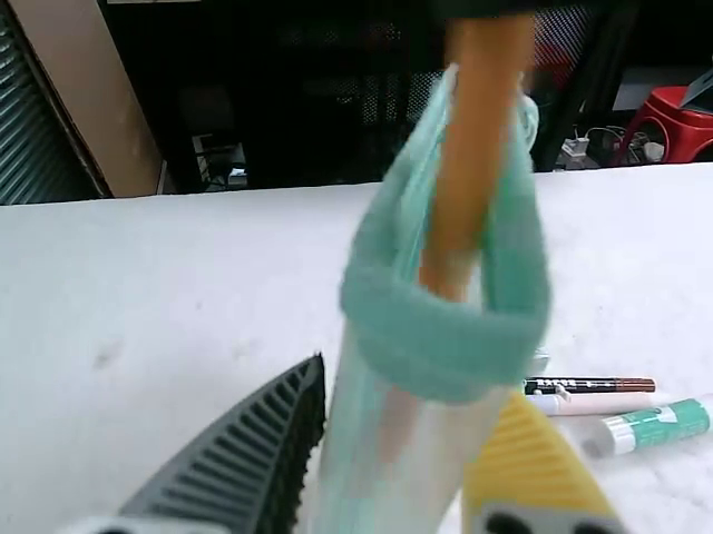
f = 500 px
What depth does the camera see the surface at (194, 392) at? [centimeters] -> That's 31.2 cm.
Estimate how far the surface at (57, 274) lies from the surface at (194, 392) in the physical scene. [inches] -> Estimated: 6.9 in.
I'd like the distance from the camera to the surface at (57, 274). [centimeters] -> 39.9 cm from the camera.
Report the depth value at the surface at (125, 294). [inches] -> I'd say 15.0 in.
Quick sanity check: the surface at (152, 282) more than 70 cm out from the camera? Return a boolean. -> False
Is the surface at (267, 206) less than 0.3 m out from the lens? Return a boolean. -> False
